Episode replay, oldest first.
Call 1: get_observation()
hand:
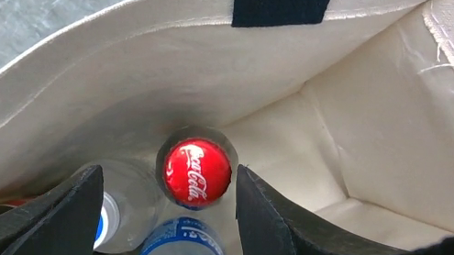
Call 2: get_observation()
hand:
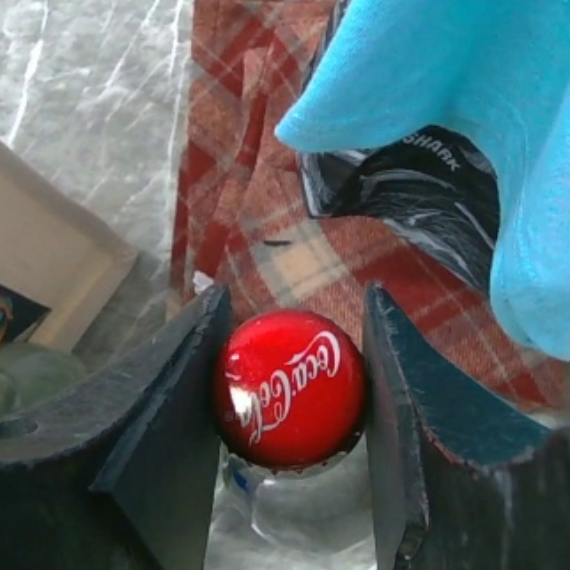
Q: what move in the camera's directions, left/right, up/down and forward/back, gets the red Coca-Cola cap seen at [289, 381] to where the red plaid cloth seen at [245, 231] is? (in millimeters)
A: 36 to the left, 20 up, 267 forward
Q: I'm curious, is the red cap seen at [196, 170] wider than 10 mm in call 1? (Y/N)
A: Y
